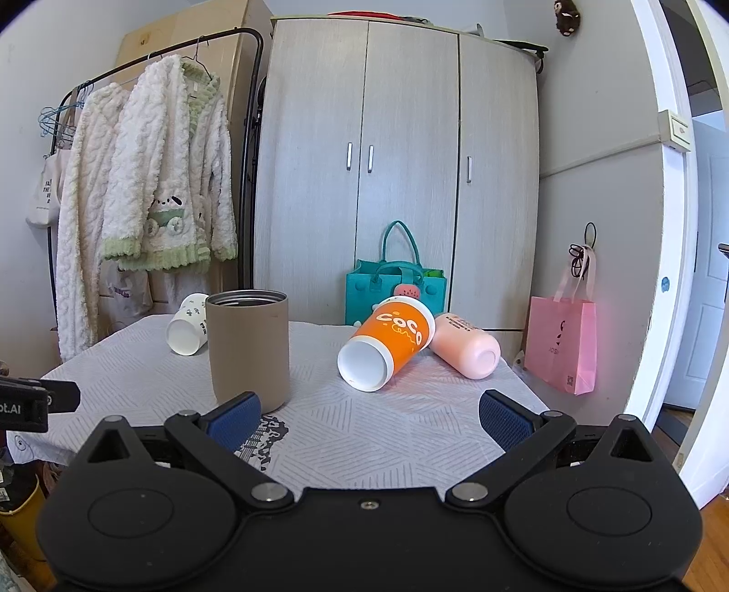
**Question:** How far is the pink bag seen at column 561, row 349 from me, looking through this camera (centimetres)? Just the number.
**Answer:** 91.2

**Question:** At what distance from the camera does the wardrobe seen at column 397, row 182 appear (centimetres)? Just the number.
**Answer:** 111.2

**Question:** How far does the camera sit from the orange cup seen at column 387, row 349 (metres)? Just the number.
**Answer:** 0.351

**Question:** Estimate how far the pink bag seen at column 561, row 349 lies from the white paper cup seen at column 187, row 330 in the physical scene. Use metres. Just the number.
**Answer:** 0.973

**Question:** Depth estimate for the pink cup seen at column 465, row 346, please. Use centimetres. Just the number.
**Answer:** 39.4

